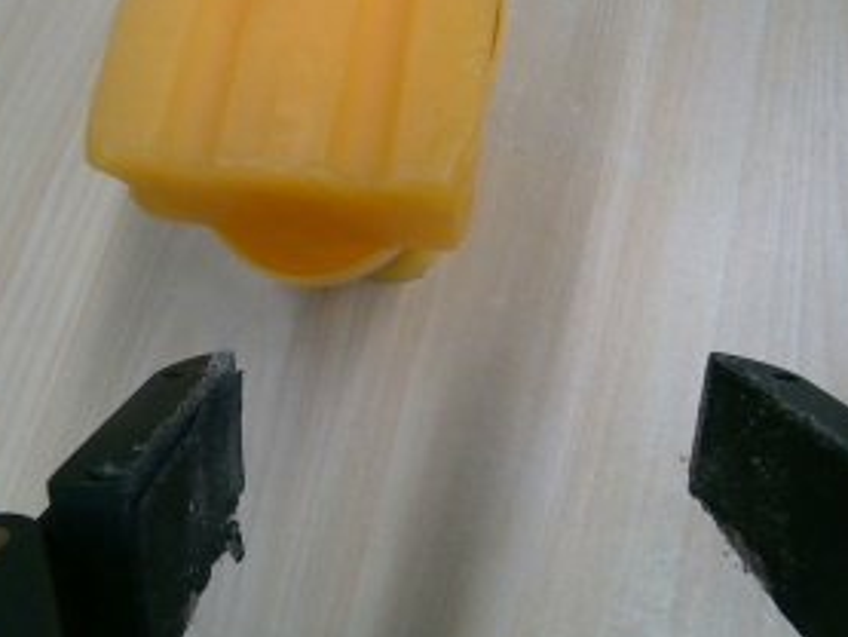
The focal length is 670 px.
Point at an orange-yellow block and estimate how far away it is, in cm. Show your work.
Location: (289, 105)
Endpoints: (90, 134), (479, 134)
Size in pixels = 479 - 90 = 389 px
Real size ≈ 6.9 cm
Depth = focal length · real size / size in pixels = 670 · 6.9 / 389 = 11.9 cm
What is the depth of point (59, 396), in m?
0.197
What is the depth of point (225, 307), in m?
0.200
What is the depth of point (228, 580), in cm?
18.3
